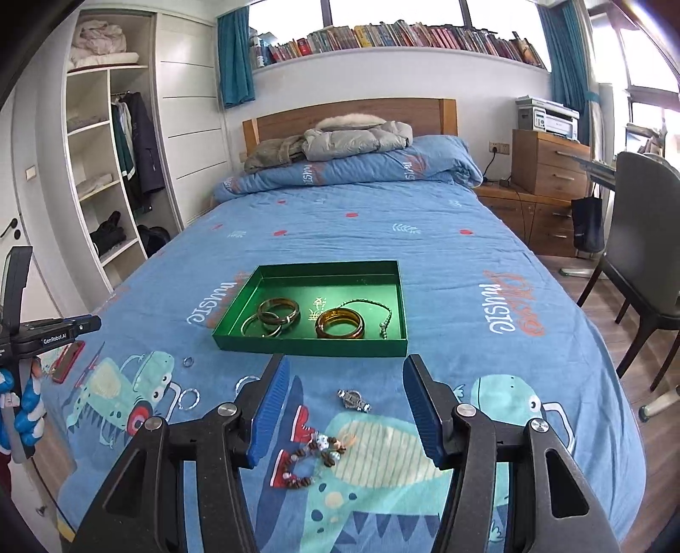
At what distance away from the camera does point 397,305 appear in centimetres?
44.8

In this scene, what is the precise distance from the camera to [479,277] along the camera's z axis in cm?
49.7

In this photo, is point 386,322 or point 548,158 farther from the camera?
point 548,158

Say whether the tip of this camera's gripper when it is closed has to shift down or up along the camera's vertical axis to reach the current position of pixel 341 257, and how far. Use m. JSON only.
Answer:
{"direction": "up", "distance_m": 0.113}

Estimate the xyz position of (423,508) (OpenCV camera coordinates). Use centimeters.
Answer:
(7.7, 21.8, 18.5)

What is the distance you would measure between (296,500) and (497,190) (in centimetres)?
173.5

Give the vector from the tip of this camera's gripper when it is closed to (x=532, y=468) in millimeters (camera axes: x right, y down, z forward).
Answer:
(49, 11, -85)

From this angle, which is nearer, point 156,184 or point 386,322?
point 386,322

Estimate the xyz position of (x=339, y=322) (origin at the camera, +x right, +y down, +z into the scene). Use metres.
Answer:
(-0.011, 0.053, 0.425)

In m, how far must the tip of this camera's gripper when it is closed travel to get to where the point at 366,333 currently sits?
0.274

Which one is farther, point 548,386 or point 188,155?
point 188,155

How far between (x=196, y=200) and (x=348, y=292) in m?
1.633

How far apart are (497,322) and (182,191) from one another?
1828 mm

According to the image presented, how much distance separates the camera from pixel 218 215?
3.780 feet

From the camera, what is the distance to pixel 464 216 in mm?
832

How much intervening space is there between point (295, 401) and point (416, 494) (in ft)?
0.616

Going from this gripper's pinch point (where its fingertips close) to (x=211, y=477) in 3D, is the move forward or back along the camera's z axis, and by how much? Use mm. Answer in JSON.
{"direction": "back", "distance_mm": 85}

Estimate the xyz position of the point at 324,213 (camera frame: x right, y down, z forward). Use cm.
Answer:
(-8.2, -28.6, 94.6)

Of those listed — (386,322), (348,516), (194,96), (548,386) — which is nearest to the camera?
(348,516)

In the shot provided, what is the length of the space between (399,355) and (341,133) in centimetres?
133.0

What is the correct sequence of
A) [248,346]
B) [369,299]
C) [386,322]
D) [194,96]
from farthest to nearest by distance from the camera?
1. [194,96]
2. [369,299]
3. [386,322]
4. [248,346]

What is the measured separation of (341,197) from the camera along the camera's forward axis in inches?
42.80

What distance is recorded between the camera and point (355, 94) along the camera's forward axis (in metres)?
1.466

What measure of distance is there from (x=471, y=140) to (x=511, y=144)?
1.084 ft

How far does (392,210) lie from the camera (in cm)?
90.4

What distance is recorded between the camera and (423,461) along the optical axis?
0.229m

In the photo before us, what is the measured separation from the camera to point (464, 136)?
4.923 ft
